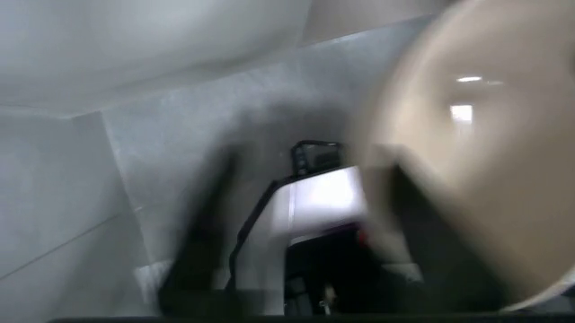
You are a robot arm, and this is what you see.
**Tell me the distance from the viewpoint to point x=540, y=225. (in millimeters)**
175 millimeters

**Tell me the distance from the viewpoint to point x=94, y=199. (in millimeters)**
535 millimeters

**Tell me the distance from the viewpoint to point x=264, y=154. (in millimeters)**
641 millimeters

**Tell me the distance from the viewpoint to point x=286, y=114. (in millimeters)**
626 millimeters

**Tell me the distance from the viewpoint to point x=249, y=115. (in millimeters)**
620 millimeters

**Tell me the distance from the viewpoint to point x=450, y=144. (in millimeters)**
195 millimeters

